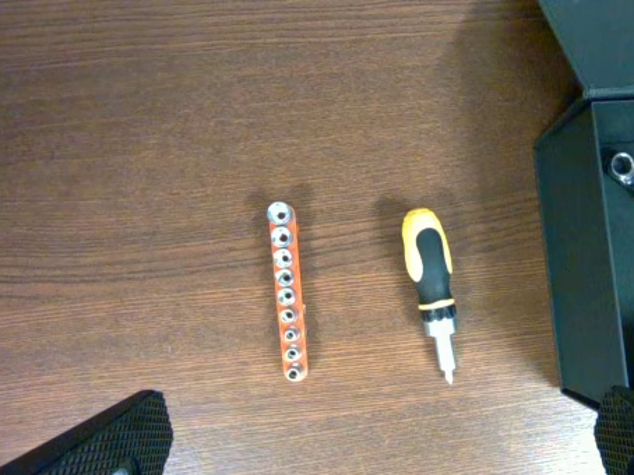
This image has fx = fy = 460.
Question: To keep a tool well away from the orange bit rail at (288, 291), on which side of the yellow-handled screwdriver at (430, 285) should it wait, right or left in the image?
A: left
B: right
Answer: B

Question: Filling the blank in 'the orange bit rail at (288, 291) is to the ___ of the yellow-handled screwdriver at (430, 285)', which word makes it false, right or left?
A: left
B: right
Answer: B

